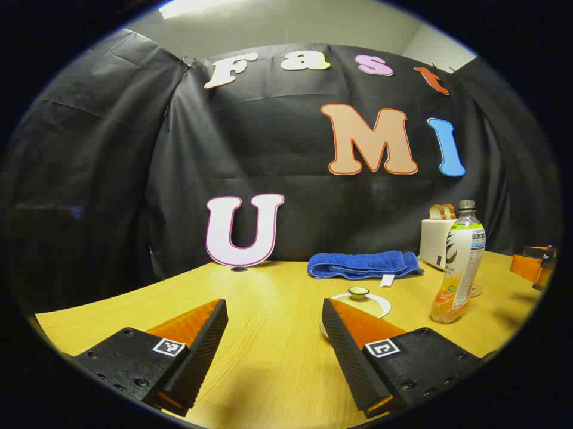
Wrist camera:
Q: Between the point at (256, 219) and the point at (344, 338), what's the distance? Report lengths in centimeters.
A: 62.6
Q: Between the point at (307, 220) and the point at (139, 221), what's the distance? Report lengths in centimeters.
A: 63.5
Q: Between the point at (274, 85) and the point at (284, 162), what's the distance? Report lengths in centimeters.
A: 42.4
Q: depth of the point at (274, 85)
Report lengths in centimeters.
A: 64.6
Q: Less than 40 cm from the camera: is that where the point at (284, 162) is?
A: no
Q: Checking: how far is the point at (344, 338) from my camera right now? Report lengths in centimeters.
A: 8.5
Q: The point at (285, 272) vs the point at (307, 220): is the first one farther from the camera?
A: no
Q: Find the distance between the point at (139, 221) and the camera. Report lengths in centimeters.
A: 56.9
